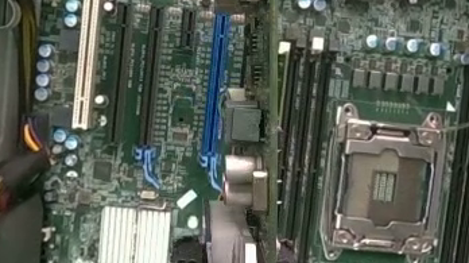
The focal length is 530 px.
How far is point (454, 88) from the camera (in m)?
0.343
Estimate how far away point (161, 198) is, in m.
0.342
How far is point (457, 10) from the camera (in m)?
0.340
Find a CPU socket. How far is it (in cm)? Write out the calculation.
Pixel: (383, 182)
Endpoints: (376, 251), (390, 124)
Apparent span = sqrt((390 - 376)**2 + (251 - 124)**2) = 128 px
True span ~ 8.3 cm
Depth = focal length * true span / apparent span = 530 * 8.3 / 128 = 34.4 cm
